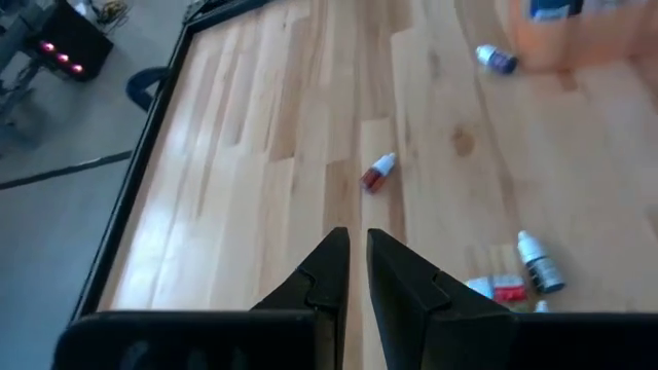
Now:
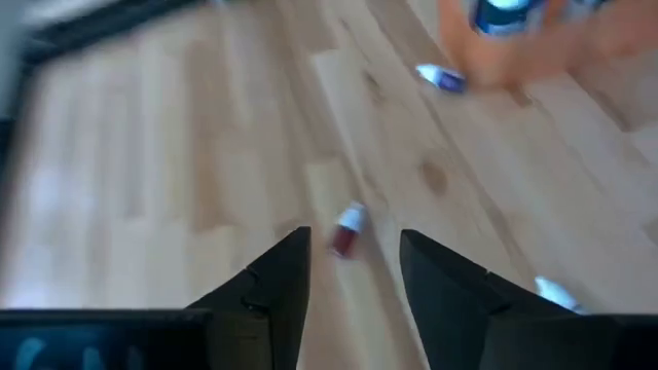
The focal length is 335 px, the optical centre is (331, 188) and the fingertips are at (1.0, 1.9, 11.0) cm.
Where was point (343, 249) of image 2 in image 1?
[370, 185]
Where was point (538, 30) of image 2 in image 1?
[593, 13]
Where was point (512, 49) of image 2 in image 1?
[563, 34]
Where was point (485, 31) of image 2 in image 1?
[534, 15]
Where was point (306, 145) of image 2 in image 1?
[367, 106]
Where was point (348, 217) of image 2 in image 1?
[380, 161]
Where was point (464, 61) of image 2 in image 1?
[518, 44]
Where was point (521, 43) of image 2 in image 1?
[574, 28]
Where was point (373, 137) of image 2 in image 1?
[421, 104]
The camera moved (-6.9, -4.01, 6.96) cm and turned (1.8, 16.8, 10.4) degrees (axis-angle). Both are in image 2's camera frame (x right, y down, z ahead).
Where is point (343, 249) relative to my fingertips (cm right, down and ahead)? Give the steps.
Match in image 1: (370, 185)
Lens distortion: small
Corrected for the turn = (370, 185) rotated by (-1.8, -16.8, -10.4) degrees = (271, 198)
Shift in x = 271 − 343 = -72 px
Pixels from centre = 271 − 331 = -60 px
Depth = (focal length × move right − pixels from centre × move ahead) / shift = (335 × (-6.9) − (-60) × 6.96) / (-72) = (-2311.5 − (-417.6)) / (-72) = -1893.9 / (-72) = 26.3 cm
Right of the camera = (x − centre x) × depth / focal length = (343 − 331) × 26.3 / 335 = 0.9 cm
Down from the camera = (y − centre y) × depth / focal length = (249 − 188) × 26.3 / 335 = 4.8 cm
Offset = (right, down, depth) − fingertips = (0.9, 4.8, 26.3) − (1.0, 1.9, 11.0) = (-0.1, 2.9, 15.3) cm
Between the fingers? no
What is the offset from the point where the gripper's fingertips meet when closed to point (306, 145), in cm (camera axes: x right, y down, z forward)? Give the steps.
Match in image 1: (367, 106)
Lens distortion: small
Corrected for the turn = (367, 106) rotated by (-1.8, -16.8, -10.4) degrees = (254, 120)
Shift in x = 254 − 306 = -52 px
Pixels from centre = 254 − 331 = -77 px
Depth = (focal length × move right − pixels from centre × move ahead) / shift = (335 × (-6.9) − (-77) × 6.96) / (-52) = (-2311.5 − (-535.92)) / (-52) = -1775.58 / (-52) = 34.1 cm
Right of the camera = (x − centre x) × depth / focal length = (306 − 331) × 34.1 / 335 = -2.5 cm
Down from the camera = (y − centre y) × depth / focal length = (145 − 188) × 34.1 / 335 = -4.4 cm
Offset = (right, down, depth) − fingertips = (-2.5, -4.4, 34.1) − (1.0, 1.9, 11.0) = (-3.5, -6.3, 23.1) cm
Between the fingers? no
